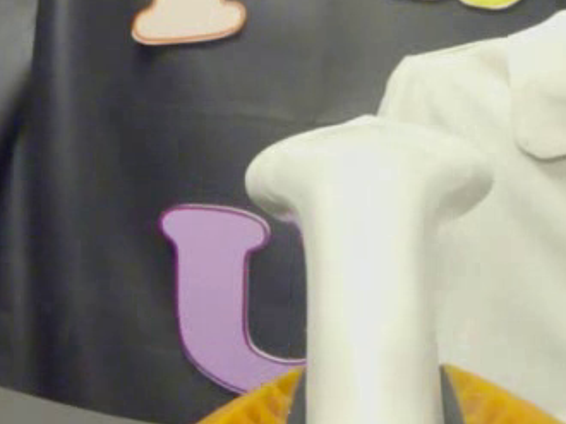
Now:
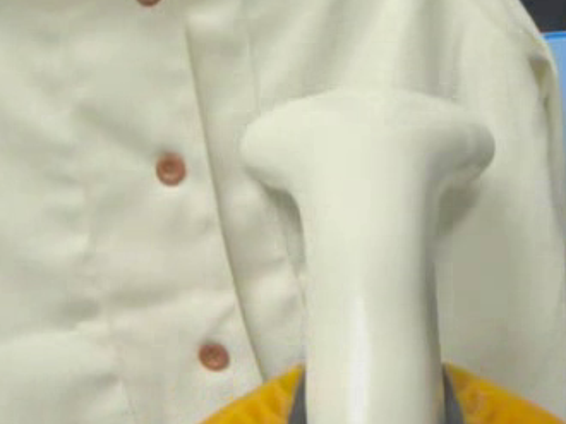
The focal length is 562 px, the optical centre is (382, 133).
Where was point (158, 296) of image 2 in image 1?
out of view
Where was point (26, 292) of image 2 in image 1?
out of view
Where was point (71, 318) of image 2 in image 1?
out of view
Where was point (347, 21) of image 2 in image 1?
out of view
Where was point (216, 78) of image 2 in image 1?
out of view
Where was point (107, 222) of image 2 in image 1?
out of view
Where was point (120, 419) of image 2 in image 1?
out of view
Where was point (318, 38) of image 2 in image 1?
out of view
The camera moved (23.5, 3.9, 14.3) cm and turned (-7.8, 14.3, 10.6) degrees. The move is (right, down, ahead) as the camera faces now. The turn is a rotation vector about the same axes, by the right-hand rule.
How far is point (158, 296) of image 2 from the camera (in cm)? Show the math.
Match in image 1: out of view, so can't triangulate
Estimated depth ≈ 23.1 cm
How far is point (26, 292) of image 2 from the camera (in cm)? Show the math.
Match in image 1: out of view, so can't triangulate
Estimated depth ≈ 21.1 cm
